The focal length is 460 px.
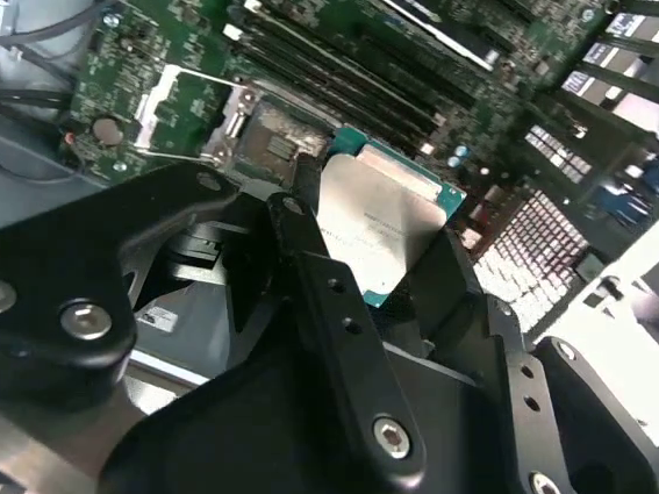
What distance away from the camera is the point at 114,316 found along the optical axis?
6.5 cm

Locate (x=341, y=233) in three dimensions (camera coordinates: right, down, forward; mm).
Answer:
(4, -5, 148)

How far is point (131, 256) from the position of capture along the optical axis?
8.1 centimetres

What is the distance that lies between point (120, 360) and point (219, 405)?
0.047 ft

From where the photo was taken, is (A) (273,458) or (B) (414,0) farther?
(B) (414,0)

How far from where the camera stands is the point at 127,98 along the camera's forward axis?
32.6cm

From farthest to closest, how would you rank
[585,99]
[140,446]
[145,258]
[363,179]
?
[585,99]
[363,179]
[145,258]
[140,446]

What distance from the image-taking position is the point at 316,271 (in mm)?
88

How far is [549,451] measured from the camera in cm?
7.5

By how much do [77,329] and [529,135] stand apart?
32.0cm

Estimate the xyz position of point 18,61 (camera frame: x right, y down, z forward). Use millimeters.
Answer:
(-222, -133, 329)

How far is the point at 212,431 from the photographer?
0.06 metres

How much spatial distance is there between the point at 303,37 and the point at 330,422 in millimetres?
285

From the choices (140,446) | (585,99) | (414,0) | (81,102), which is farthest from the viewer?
(81,102)

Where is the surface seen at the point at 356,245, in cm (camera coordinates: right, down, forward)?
(0.9, 0.0, 15.0)

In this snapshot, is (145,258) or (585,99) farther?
(585,99)

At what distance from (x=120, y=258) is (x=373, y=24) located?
27.3cm

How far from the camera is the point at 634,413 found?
0.50 metres

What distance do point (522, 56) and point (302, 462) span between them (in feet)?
1.04

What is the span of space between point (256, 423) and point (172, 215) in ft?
0.15

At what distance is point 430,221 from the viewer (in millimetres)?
145

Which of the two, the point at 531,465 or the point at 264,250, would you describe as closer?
the point at 531,465

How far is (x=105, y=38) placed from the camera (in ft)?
1.00
